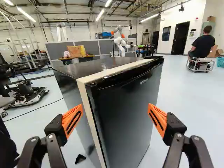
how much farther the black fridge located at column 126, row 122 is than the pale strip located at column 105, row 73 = 0.2 feet
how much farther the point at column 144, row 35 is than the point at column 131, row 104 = 22.6 feet
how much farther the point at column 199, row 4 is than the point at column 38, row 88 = 7.2 feet
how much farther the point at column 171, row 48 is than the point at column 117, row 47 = 11.3 feet
